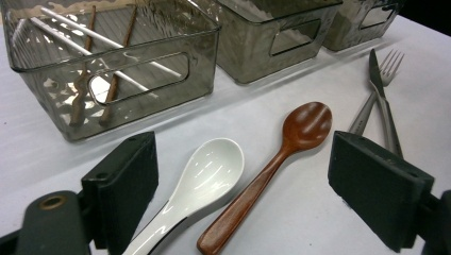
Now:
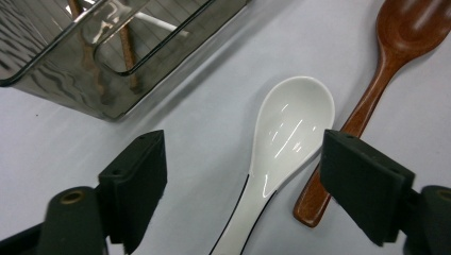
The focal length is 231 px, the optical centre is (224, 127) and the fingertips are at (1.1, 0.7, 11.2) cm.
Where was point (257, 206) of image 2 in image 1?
[167, 226]
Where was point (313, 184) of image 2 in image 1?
[220, 220]
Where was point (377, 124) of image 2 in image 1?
[277, 189]
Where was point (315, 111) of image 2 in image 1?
[232, 161]
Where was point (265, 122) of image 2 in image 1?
[195, 162]
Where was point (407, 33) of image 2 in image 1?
[300, 133]
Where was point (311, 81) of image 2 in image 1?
[232, 142]
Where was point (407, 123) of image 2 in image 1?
[298, 192]
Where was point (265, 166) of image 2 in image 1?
[185, 194]
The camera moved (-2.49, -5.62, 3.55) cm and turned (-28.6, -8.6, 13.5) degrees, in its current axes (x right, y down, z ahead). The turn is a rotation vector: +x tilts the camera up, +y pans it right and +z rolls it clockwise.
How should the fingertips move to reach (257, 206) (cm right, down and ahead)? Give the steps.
In image 1: (167, 226)
Lens distortion: small
Corrected for the turn = (167, 226) rotated by (28.6, 8.6, -13.5) degrees = (215, 111)
Disparity in y = 111 − 206 = -95 px
Pixels from centre = 111 − 127 = -16 px
Depth = (focal length × move down − pixels from centre × move ahead) / disparity = (231 × (-5.62) − (-16) × 3.55) / (-95) = (-1298.22 − (-56.8)) / (-95) = -1241.42 / (-95) = 13.1 cm
Right of the camera = (x − centre x) × depth / focal length = (257 − 224) × 13.1 / 231 = 1.9 cm
Down from the camera = (y − centre y) × depth / focal length = (206 − 127) × 13.1 / 231 = 4.5 cm
Offset = (right, down, depth) − fingertips = (1.9, 4.5, 13.1) − (1.1, 0.7, 11.2) = (0.8, 3.8, 1.9) cm
If I closed now, would that point be between the fingertips? no
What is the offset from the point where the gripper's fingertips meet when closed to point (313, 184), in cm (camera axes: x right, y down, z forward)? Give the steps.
In image 1: (220, 220)
Lens distortion: small
Corrected for the turn = (220, 220) rotated by (28.6, 8.6, -13.5) degrees = (262, 96)
Disparity in y = 96 − 184 = -88 px
Pixels from centre = 96 − 127 = -31 px
Depth = (focal length × move down − pixels from centre × move ahead) / disparity = (231 × (-5.62) − (-31) × 3.55) / (-88) = (-1298.22 − (-110.05)) / (-88) = -1188.17 / (-88) = 13.5 cm
Right of the camera = (x − centre x) × depth / focal length = (313 − 224) × 13.5 / 231 = 5.2 cm
Down from the camera = (y − centre y) × depth / focal length = (184 − 127) × 13.5 / 231 = 3.3 cm
Offset = (right, down, depth) − fingertips = (5.2, 3.3, 13.5) − (1.1, 0.7, 11.2) = (4.1, 2.6, 2.3) cm
If I closed now, would that point be between the fingertips? no
